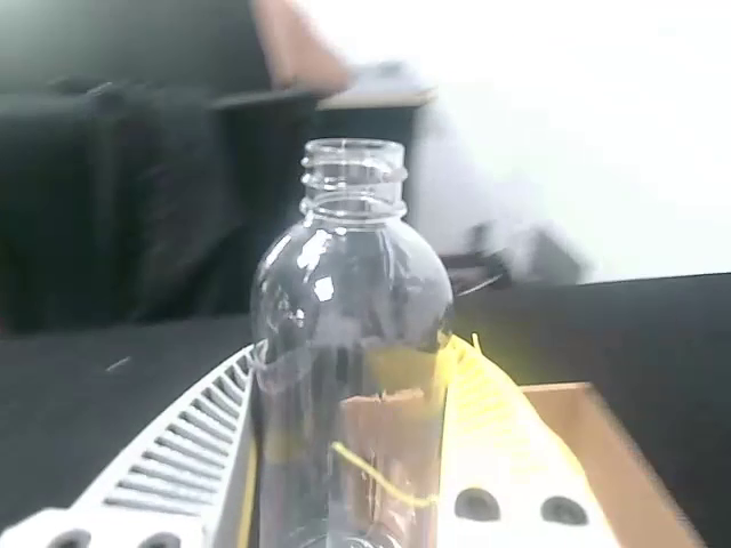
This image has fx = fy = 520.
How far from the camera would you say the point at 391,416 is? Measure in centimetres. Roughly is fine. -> about 10 cm
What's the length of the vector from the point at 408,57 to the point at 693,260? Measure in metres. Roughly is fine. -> about 1.06 m
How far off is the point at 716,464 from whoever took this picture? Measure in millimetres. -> about 358 mm
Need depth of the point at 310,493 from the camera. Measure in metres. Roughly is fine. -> about 0.10 m
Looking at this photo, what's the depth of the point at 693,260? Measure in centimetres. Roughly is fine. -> about 102 cm
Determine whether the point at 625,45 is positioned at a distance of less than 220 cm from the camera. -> yes
